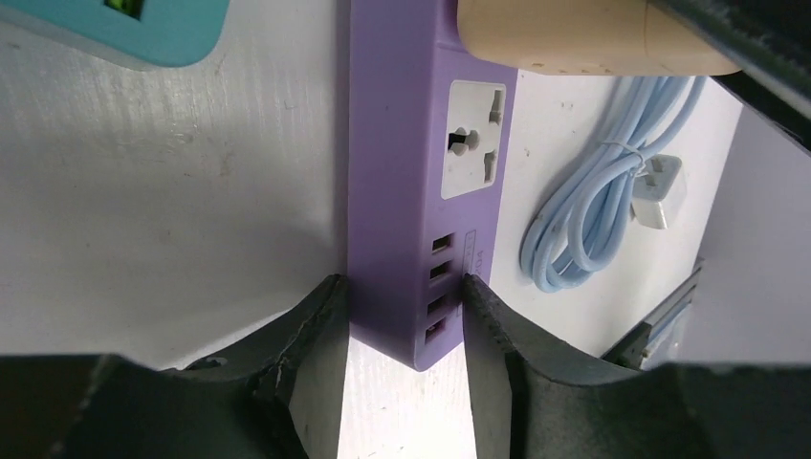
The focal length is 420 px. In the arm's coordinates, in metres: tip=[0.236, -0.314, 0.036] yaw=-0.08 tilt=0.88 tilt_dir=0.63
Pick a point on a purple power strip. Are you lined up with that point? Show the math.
Purple power strip: at (402, 173)
Where the gripper would land, going straight down: (400, 278)
Offset right in the image ≈ -0.007 m
Offset up in the image ≈ 0.041 m
Image right, in the arm's axes = (cos(yaw), sin(yaw)) = (cos(-0.08), sin(-0.08)) = (0.997, -0.080)
Image up, in the arm's axes = (-sin(yaw), cos(yaw)) = (0.080, 0.997)
Move = offset right × image right + offset up × image up = -0.007 × (0.997, -0.080) + 0.041 × (0.080, 0.997) = (-0.004, 0.041) m
Goal = tip + move = (0.236, -0.314) + (-0.004, 0.041) = (0.232, -0.273) m
Distance to move = √((-0.004)² + 0.041²) = 0.041 m
Lined up (within 0.02 m)? 0.041 ≥ 0.02, so no
